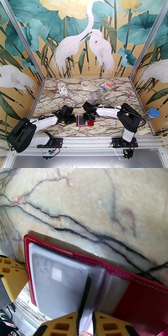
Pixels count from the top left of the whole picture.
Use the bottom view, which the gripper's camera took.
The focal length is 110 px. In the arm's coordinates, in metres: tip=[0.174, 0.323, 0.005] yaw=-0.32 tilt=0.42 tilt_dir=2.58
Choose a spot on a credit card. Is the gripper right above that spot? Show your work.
Credit card: pixel (87, 286)
Where the gripper would land: (89, 307)
Error right in the picture ≈ 0.000 m
Error up in the picture ≈ 0.029 m
Picture right, in the arm's axes = (cos(yaw), sin(yaw)) = (cos(-0.32), sin(-0.32)) = (0.949, -0.315)
Picture up, in the arm's axes = (-sin(yaw), cos(yaw)) = (0.315, 0.949)
Move = error right × picture right + error up × picture up = 0.000 × (0.949, -0.315) + 0.029 × (0.315, 0.949) = (0.009, 0.028) m
New position = tip + move = (0.174, 0.323) + (0.009, 0.028) = (0.183, 0.351) m
Distance to move = √(0.009² + 0.028²) = 0.029 m
Lined up (within 0.02 m)? 0.029 ≥ 0.02, so no
